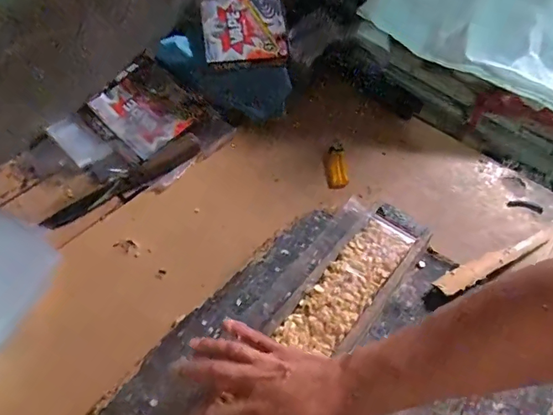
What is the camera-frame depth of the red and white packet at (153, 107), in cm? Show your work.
Edge pixels: (118, 74), (176, 138)
True span parallel to the image plane: about 13.9 cm
Span in the image = sqrt((176 - 118)^2 + (138 - 74)^2) = 86 px
Focal length: about 440 px
Distance from the camera = focal length * true span / span in the image = 440 * 13.9 / 86 = 71.1 cm
